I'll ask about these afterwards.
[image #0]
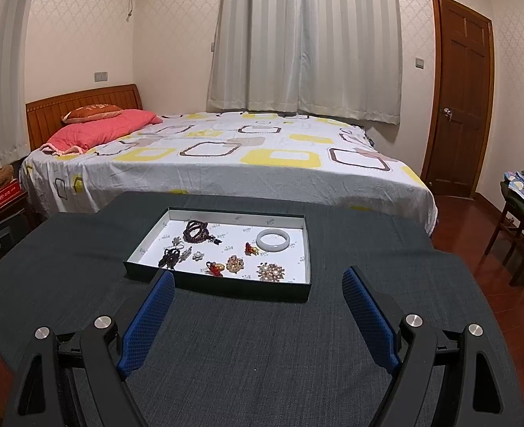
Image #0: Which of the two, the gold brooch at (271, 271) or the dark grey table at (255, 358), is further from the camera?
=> The gold brooch.
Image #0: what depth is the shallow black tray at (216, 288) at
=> About 37.1 cm.
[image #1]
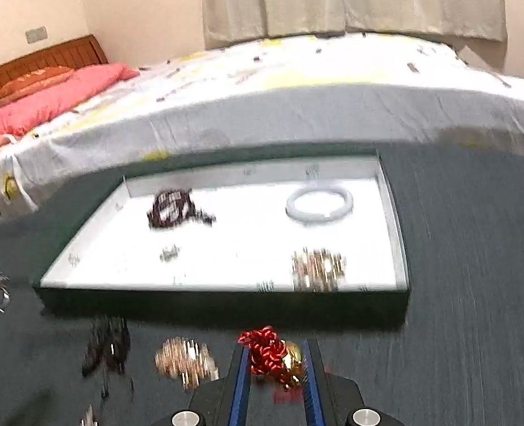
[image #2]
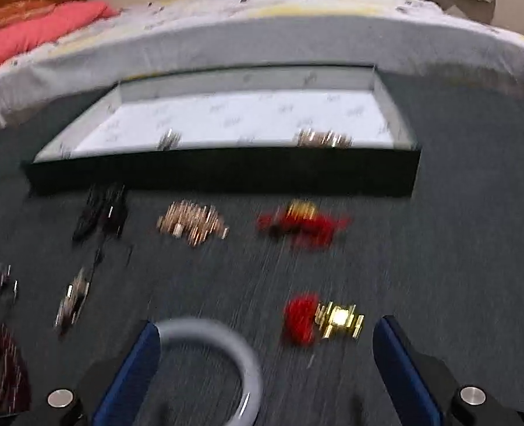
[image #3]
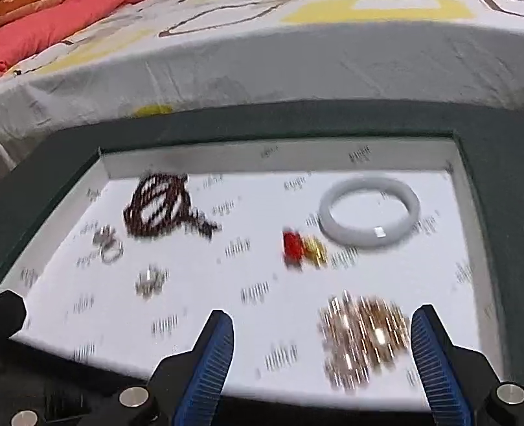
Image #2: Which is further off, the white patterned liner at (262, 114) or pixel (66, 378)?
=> The white patterned liner at (262, 114).
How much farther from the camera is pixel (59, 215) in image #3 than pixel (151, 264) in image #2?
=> 11.6 cm.
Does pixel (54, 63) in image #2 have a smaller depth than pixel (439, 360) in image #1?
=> Nope.
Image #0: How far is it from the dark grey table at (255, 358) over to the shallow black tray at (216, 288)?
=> About 13.5 cm.
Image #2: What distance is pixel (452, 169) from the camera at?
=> About 25.7 cm.
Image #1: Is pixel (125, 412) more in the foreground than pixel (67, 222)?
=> Yep.
